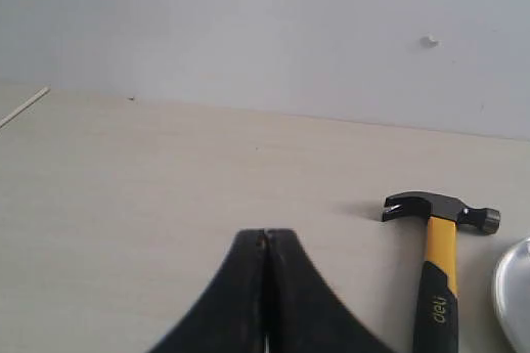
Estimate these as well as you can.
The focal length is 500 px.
Query: Tell me whether the jaws would still fall short of the hammer seen at <438, 289> once pushed 0.1m along their axis. (Y/N)
Result: Y
Query: Camera view: the hammer seen at <438, 289> left or right of the gripper? Tell me briefly.
Result: To bring the tool in line with the hammer seen at <438, 289>, nudge it right.
